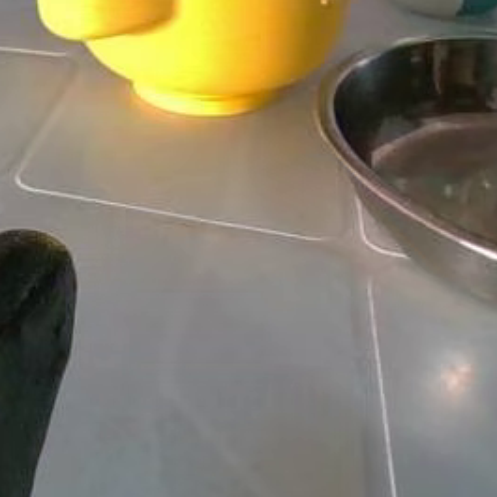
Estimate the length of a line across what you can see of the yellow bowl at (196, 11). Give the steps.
Real span ≈ 10.3 cm
Edges: (40, 11), (346, 11)
Apparent span = 346 − 40 = 306 px
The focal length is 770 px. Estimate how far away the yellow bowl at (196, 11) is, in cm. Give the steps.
Depth = focal length × real span / apparent span = 770 × 10.3 / 306 = 25.9 cm
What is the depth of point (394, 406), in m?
0.168
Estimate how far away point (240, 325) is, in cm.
18.7
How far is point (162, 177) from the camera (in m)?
0.245
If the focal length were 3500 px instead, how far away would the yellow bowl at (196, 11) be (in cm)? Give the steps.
Depth = focal length × real span / apparent span = 3500 × 10.3 / 306 = 117.8 cm
